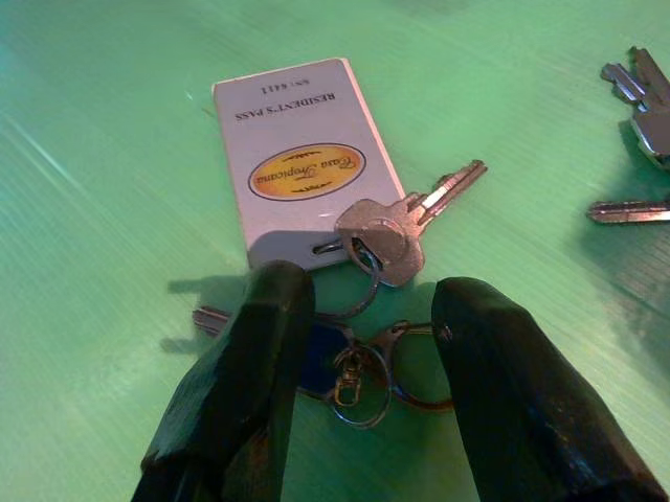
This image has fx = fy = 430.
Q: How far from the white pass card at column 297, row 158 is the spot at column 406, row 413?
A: They're about 83 mm apart.
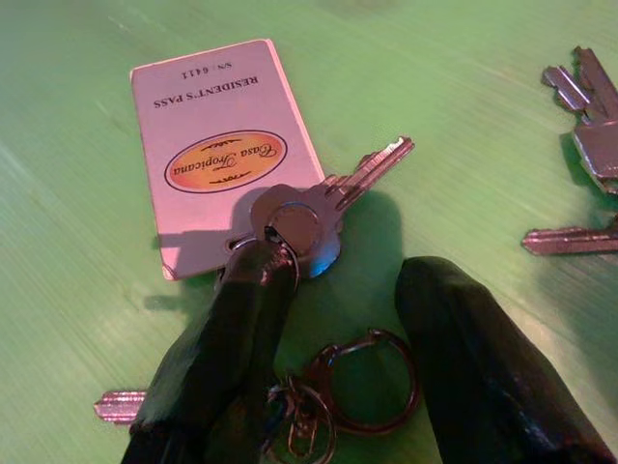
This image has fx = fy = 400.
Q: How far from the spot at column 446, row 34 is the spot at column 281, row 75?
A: They're about 58 mm apart.
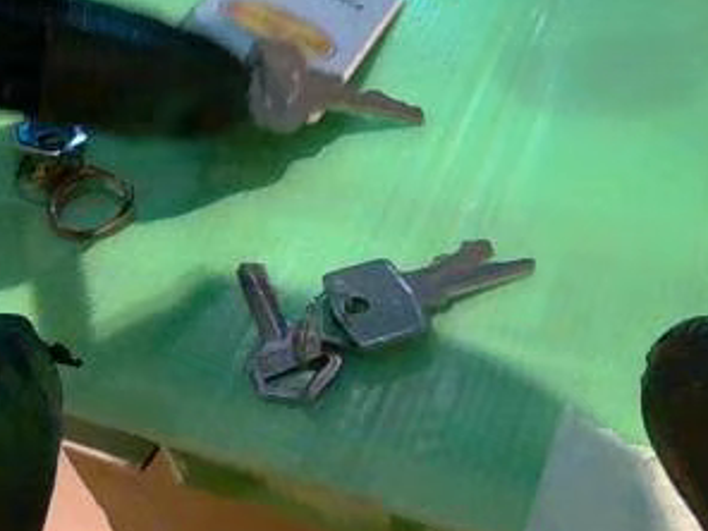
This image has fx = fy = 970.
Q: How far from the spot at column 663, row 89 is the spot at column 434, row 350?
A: They're about 107 mm apart.
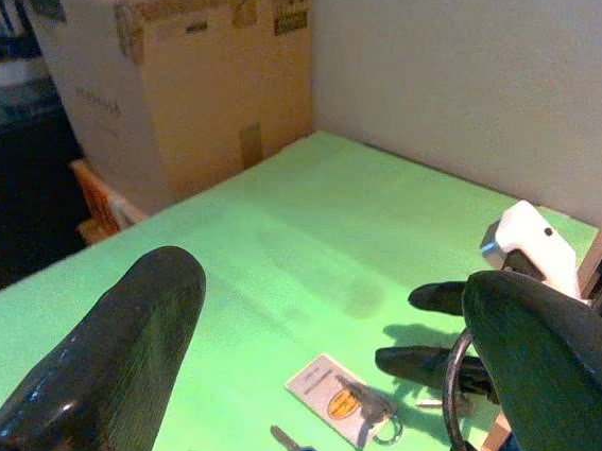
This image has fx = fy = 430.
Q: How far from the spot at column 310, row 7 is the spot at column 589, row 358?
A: They're about 722 mm apart.
